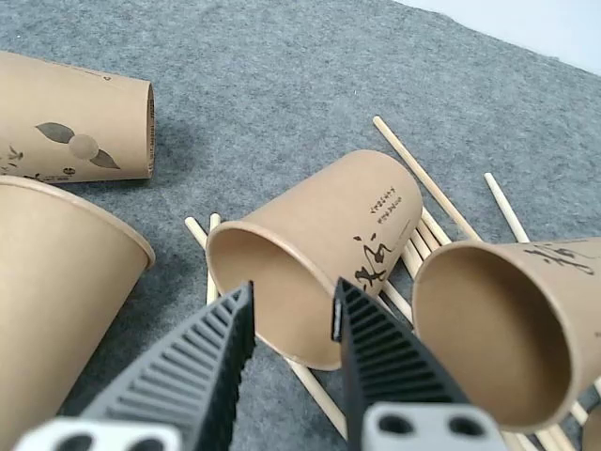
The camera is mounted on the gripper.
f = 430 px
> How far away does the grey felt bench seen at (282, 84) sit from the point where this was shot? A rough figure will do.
29 cm or so.
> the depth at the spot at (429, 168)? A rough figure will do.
27 cm, roughly.
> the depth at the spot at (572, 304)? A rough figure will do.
The camera is 12 cm from the spot at (572, 304).
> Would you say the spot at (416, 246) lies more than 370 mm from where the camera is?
no
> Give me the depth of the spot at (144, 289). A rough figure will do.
It's about 20 cm away.
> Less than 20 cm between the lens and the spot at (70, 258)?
yes
